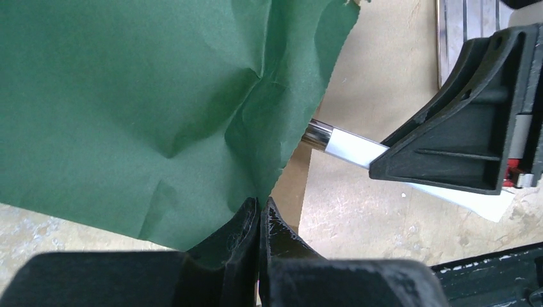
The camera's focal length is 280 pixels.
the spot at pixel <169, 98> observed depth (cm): 24.3
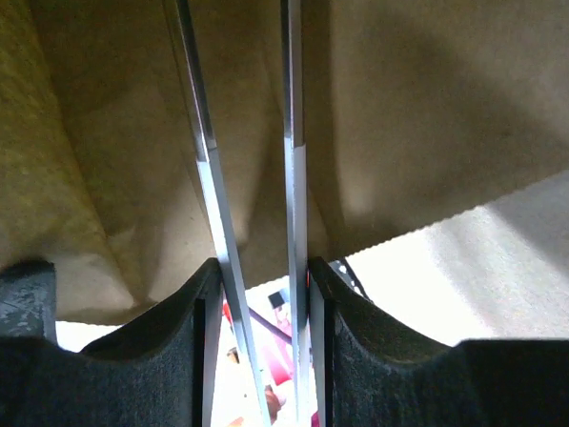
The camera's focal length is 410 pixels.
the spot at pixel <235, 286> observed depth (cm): 13.1
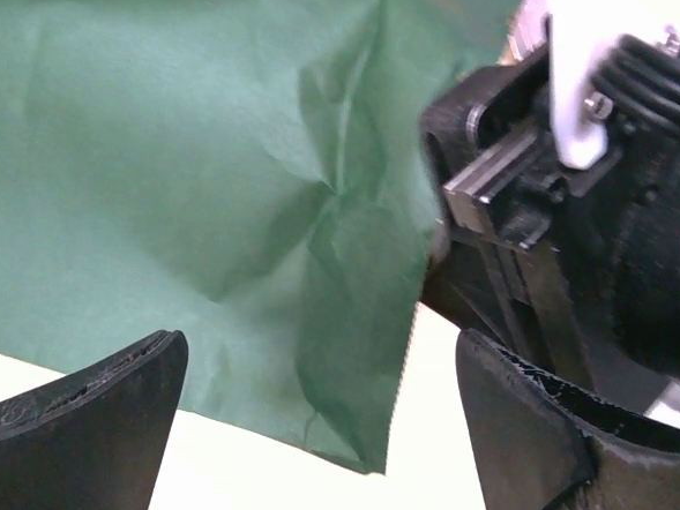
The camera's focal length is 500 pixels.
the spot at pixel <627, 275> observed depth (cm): 9.1
